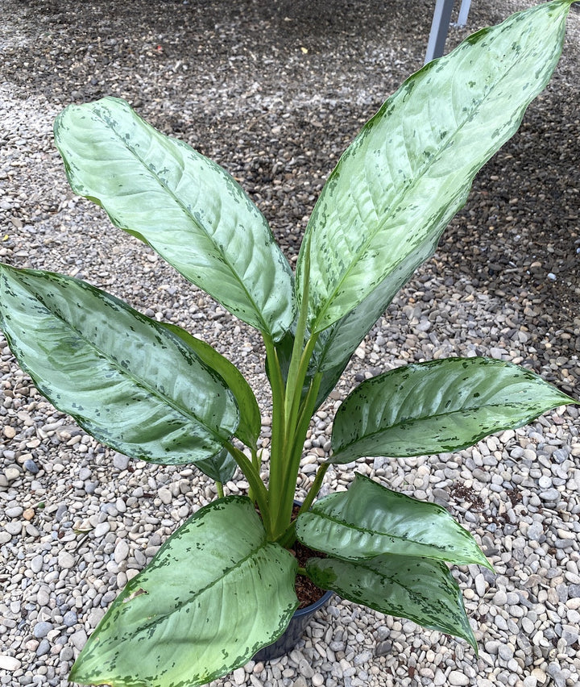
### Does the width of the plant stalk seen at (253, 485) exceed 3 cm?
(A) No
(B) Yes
A

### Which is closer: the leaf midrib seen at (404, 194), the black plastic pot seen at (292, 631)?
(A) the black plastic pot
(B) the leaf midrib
B

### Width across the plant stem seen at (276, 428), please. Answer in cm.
1.3 cm

